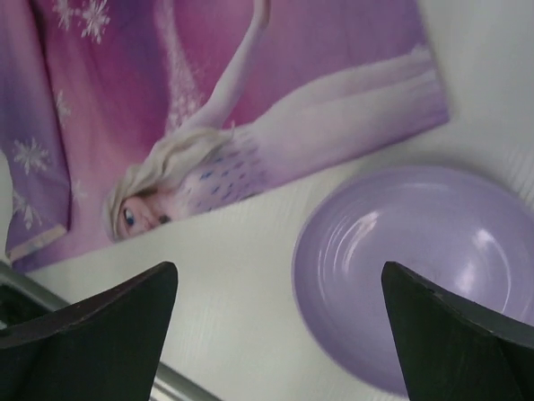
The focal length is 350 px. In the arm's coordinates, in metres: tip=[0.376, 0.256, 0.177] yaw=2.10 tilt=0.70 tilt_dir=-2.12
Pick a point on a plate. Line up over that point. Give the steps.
Plate: at (440, 220)
Going straight down, the gripper lands at: (350, 198)
Error right in the picture ≈ 0.070 m
Error up in the picture ≈ -0.012 m
Picture right, in the arm's axes = (cos(yaw), sin(yaw)) = (cos(2.10), sin(2.10)) = (-0.505, 0.863)
Picture up, in the arm's axes = (-sin(yaw), cos(yaw)) = (-0.863, -0.505)
Move = error right × picture right + error up × picture up = 0.070 × (-0.505, 0.863) + (-0.012) × (-0.863, -0.505) = (-0.025, 0.066) m
Goal = tip + move = (0.376, 0.256) + (-0.025, 0.066) = (0.351, 0.322) m
Distance to move = √((-0.025)² + 0.066²) = 0.071 m
Lined up before moving (within 0.02 m)? 0.071 ≥ 0.02, so no
